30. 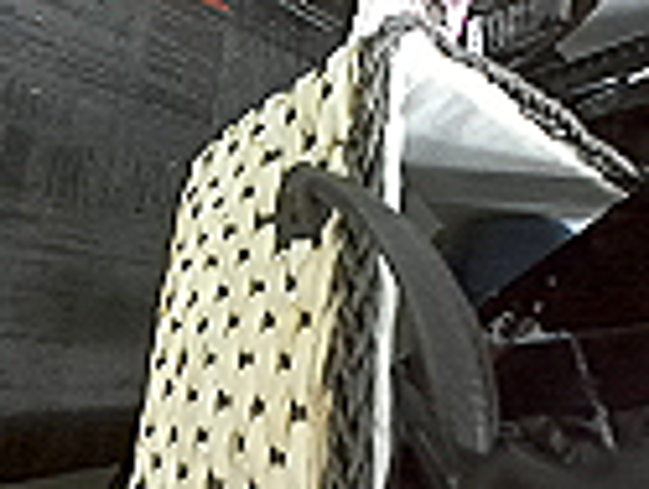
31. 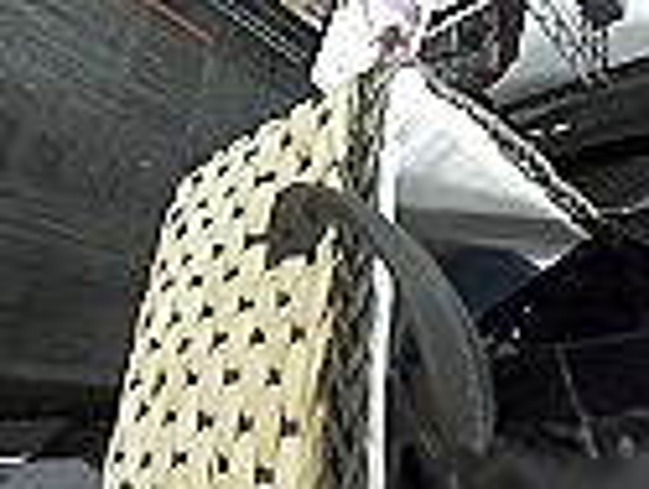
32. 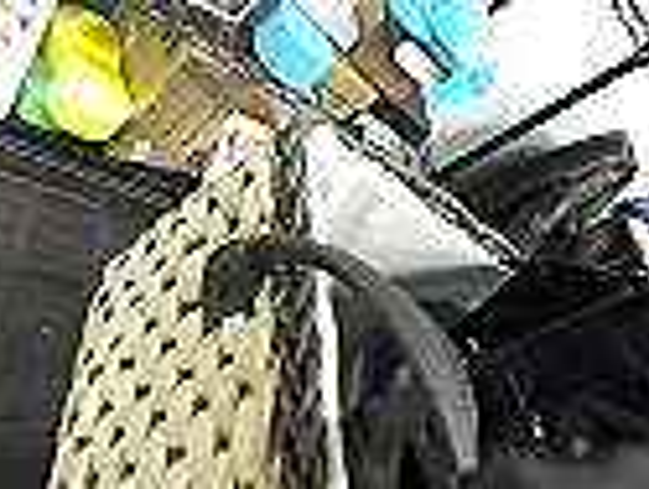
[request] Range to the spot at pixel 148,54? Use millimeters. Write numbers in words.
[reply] seven hundred sixty-five millimetres
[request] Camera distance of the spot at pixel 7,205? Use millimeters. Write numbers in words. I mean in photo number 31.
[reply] seven hundred eleven millimetres
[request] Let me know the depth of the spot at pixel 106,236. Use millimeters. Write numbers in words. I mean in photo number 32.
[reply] eight hundred thirty-five millimetres
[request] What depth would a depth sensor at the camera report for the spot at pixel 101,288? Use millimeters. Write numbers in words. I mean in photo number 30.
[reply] six hundred ninety-nine millimetres
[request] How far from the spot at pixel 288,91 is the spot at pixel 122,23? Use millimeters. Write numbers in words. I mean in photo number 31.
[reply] three hundred seventy millimetres
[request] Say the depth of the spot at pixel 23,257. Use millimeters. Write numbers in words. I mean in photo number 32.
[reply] seven hundred twenty-six millimetres
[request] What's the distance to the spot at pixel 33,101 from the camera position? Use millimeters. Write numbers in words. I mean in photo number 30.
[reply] six hundred sixty-one millimetres
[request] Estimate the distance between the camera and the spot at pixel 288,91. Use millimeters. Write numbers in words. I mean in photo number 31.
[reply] one thousand ninety-nine millimetres
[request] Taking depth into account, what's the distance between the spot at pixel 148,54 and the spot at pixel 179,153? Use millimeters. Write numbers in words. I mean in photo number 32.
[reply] one hundred ninety-one millimetres
